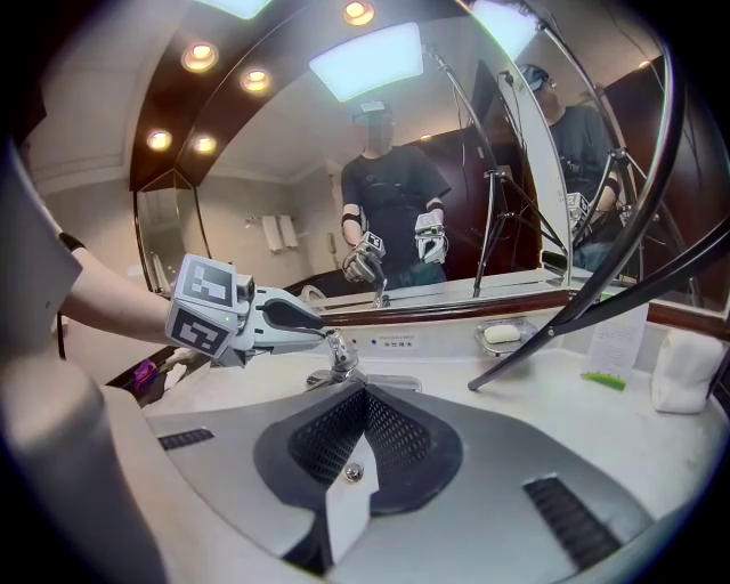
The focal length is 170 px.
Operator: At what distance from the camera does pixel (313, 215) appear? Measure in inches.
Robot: 74.2 inches.
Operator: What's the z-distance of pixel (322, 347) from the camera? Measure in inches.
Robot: 18.7 inches.
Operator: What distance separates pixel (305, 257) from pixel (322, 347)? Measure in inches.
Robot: 69.7 inches.
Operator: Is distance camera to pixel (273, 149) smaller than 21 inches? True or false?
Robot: False.
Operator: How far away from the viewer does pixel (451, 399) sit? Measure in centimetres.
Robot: 25.1 centimetres.
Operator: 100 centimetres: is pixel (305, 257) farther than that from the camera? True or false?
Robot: True.
